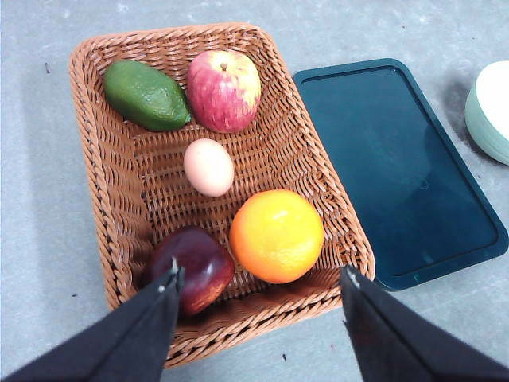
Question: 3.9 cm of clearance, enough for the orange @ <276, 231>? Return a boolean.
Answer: false

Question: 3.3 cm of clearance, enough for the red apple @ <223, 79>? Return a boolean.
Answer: false

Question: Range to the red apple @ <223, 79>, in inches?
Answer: 12.7 in

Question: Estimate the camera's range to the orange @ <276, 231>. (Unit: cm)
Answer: 27.7 cm

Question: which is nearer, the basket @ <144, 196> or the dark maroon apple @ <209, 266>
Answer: the dark maroon apple

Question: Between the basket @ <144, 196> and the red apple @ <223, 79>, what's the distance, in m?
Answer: 0.130 m

